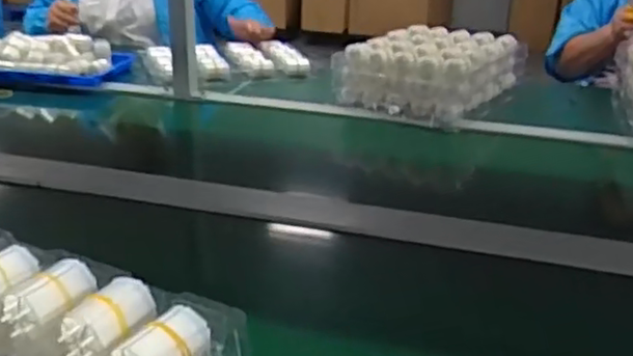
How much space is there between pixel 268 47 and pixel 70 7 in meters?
0.48

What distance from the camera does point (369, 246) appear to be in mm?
1391

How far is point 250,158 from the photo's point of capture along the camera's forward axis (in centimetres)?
138.7

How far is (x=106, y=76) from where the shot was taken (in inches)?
54.63

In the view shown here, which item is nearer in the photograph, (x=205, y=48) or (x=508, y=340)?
(x=508, y=340)

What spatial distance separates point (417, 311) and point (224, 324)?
0.92 meters

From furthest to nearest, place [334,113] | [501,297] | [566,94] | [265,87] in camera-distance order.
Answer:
[566,94]
[265,87]
[334,113]
[501,297]

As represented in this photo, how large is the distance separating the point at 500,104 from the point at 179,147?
65.5 cm

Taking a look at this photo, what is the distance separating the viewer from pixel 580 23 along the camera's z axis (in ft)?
5.46

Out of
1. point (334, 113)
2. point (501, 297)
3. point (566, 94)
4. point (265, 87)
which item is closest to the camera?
point (501, 297)

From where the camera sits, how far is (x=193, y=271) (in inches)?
57.03

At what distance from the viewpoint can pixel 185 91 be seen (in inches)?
52.83

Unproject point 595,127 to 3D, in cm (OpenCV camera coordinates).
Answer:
(64.2, -11.7, 159.3)

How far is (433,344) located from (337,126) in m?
0.45

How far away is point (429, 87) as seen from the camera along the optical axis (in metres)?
1.22

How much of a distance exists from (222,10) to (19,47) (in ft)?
1.83

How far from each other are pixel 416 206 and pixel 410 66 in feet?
0.86

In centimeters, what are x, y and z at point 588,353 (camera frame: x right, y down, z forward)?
(38.8, 25.0, 98.1)

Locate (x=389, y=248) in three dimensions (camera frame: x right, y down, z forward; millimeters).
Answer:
(143, 138, 1346)

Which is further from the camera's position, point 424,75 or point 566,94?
point 566,94

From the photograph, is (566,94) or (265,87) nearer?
(265,87)

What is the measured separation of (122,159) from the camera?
1.93 meters

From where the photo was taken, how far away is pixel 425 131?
4.085 feet
